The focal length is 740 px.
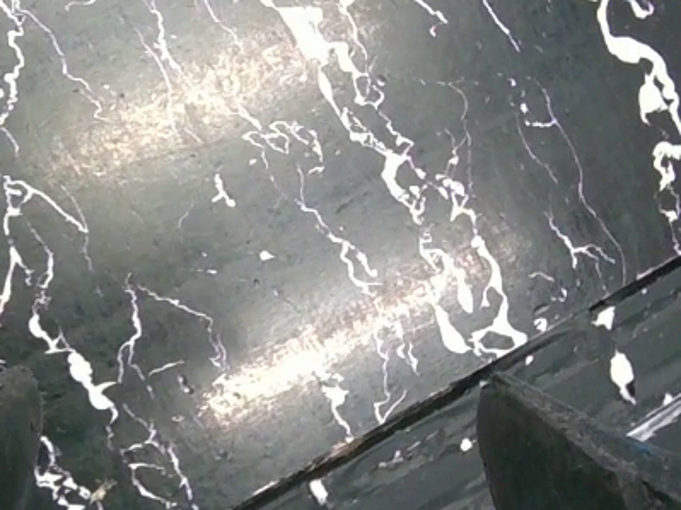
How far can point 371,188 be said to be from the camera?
0.35 metres

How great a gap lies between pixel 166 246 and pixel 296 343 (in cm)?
7.4

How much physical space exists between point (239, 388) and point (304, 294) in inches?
2.07

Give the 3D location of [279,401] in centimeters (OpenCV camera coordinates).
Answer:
(-2.9, 6.8, 33.9)

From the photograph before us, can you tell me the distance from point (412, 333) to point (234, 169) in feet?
0.37

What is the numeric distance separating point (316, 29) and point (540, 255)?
153 millimetres

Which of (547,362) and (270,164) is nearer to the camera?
(270,164)

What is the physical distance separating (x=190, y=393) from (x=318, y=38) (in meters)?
0.17

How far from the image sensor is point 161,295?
325 mm

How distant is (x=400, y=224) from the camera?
35.5 cm

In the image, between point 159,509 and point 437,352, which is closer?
point 159,509

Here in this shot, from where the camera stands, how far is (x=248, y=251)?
33.6 cm

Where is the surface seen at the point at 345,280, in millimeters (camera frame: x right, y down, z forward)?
(2, 12, 348)

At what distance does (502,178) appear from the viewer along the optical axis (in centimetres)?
36.9

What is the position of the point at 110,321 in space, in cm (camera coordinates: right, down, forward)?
(-10.3, 3.0, 31.9)

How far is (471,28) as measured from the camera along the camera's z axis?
36.5 centimetres

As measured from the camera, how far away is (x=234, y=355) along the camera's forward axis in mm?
334

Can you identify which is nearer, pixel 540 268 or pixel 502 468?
pixel 502 468

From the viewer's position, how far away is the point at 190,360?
329mm

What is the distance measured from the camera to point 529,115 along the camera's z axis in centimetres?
37.3

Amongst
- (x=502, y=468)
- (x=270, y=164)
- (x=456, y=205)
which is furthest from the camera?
(x=456, y=205)

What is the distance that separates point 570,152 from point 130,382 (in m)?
0.24

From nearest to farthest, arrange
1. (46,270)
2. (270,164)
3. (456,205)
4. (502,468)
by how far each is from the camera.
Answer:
(502,468)
(46,270)
(270,164)
(456,205)
